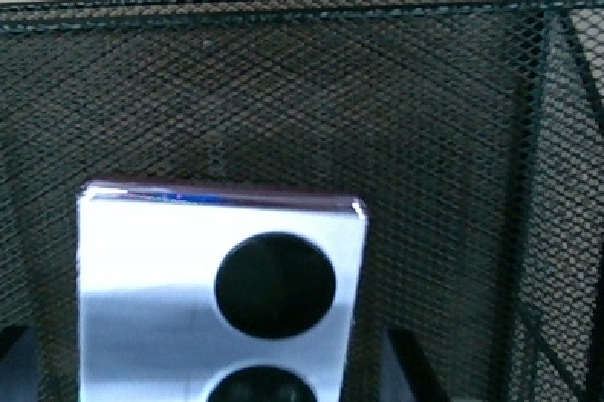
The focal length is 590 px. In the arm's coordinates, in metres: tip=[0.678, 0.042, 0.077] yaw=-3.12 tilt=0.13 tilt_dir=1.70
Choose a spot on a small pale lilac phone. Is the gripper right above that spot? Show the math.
Small pale lilac phone: pixel (219, 326)
Going straight down, the gripper lands at: (214, 344)
Error right in the image ~ 0.001 m
Error up in the image ~ 0.010 m
Image right, in the arm's axes = (cos(yaw), sin(yaw)) = (cos(-3.12), sin(-3.12)) = (-1.000, -0.022)
Image up, in the arm's axes = (-sin(yaw), cos(yaw)) = (0.022, -1.000)
Move = error right * image right + error up * image up = 0.001 * (-1.000, -0.022) + 0.010 * (0.022, -1.000) = (-0.001, -0.010) m
Target = tip + move = (0.678, 0.042) + (-0.001, -0.010) = (0.677, 0.032) m
Distance to move = sqrt((-0.001)**2 + (-0.010)**2) = 0.010 m
Lined up (within 0.02 m)? 0.010 < 0.02, so yes
